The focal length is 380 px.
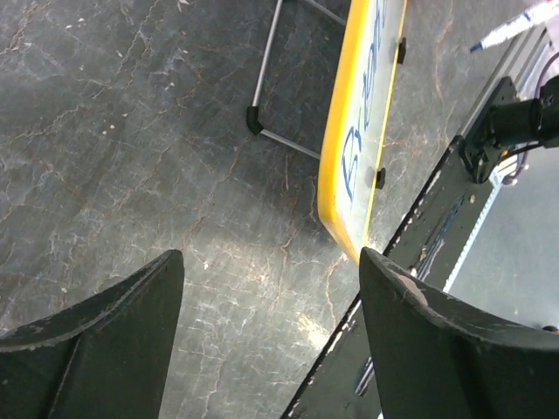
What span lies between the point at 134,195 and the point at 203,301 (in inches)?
4.11

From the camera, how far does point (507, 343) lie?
6.1 centimetres

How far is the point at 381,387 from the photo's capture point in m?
0.119

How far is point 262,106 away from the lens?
1.157ft

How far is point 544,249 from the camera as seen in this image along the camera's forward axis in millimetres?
696

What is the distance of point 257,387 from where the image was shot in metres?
0.345

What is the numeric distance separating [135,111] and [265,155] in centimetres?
12.0

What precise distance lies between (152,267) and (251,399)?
270mm

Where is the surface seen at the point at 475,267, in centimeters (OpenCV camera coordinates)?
(28.9, 8.6, 55.7)

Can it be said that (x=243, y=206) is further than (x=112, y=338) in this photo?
Yes

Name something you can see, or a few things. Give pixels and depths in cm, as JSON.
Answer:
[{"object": "whiteboard", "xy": [334, 161], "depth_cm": 13.1}]

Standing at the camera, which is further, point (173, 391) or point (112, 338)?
point (173, 391)

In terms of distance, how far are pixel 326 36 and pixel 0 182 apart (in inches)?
12.80

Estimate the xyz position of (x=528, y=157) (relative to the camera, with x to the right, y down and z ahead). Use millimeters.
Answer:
(440, -92, 666)

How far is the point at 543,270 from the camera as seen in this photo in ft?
2.276

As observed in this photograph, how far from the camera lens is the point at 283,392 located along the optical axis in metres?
0.362

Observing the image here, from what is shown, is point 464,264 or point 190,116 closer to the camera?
point 190,116

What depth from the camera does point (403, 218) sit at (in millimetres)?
474
